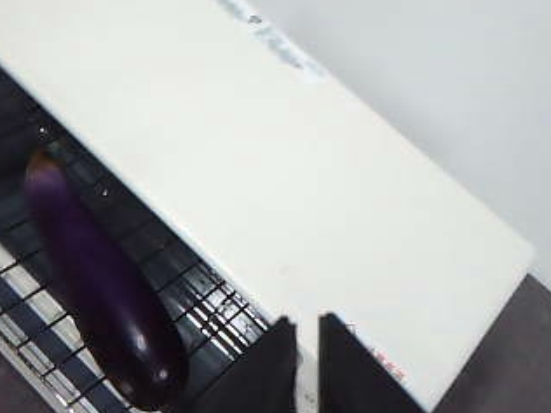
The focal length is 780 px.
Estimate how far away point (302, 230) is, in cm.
44.1
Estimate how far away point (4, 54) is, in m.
0.435
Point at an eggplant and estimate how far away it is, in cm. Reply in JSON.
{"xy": [102, 277], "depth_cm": 46.7}
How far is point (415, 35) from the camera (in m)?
0.806
